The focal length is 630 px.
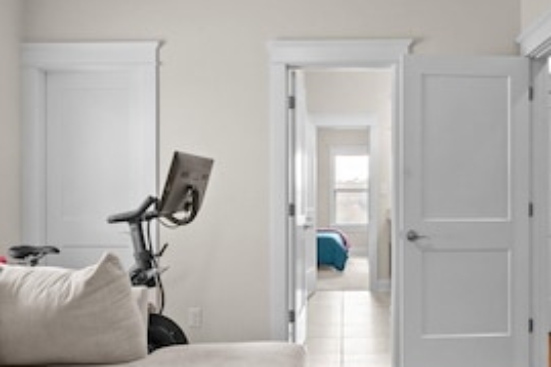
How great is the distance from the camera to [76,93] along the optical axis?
435cm

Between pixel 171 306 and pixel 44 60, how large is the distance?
1799mm

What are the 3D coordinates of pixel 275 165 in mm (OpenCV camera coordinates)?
(11, -116, 4088)

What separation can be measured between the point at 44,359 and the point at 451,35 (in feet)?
9.89

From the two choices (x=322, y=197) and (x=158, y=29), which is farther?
(x=322, y=197)

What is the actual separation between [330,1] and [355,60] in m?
0.42

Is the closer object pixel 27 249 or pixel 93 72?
pixel 27 249

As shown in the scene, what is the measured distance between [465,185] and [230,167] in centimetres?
151

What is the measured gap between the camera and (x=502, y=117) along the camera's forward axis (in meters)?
3.81

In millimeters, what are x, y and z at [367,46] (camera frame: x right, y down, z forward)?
(600, -876, 4022)

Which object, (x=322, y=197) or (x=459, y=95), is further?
(x=322, y=197)

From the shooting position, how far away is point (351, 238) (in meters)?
11.5

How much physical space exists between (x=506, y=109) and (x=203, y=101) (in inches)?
75.9

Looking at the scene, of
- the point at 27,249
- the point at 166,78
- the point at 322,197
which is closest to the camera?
the point at 27,249

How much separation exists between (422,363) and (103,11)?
3028 millimetres

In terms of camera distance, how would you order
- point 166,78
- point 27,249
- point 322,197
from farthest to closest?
point 322,197 → point 166,78 → point 27,249

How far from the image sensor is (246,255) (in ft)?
13.5

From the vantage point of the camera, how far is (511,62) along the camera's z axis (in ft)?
12.5

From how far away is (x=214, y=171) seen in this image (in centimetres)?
414

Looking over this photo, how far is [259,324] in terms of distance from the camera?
4079mm

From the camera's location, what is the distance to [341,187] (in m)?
11.4

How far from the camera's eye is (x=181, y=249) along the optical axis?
163 inches

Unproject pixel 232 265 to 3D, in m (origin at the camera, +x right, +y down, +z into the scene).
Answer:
(-0.27, 0.54, 4.11)
